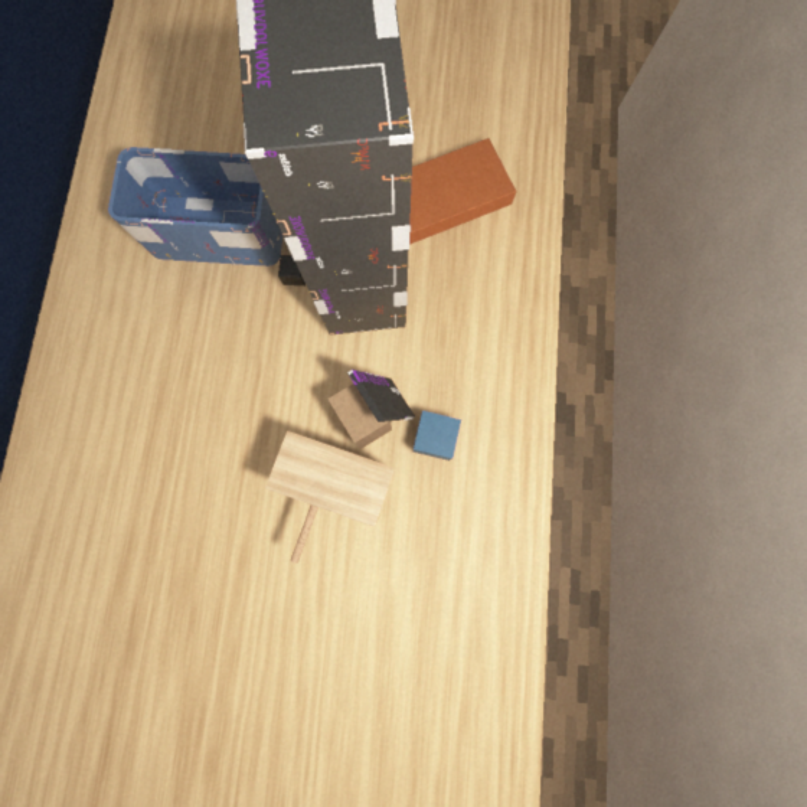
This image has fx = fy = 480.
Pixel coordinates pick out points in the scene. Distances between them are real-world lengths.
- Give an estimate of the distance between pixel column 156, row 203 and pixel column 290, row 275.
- 16.2 centimetres
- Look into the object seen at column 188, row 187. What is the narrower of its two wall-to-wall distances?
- 6.3 centimetres
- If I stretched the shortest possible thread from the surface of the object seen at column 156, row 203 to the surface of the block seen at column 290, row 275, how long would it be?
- 0.8 centimetres
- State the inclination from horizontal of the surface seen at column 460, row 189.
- 0 degrees
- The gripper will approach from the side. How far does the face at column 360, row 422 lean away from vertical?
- 90 degrees
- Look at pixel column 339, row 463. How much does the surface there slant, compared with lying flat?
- 0 degrees
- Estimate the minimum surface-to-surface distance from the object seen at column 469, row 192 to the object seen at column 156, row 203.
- 9.5 centimetres
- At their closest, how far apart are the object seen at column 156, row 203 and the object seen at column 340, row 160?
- 4.2 centimetres
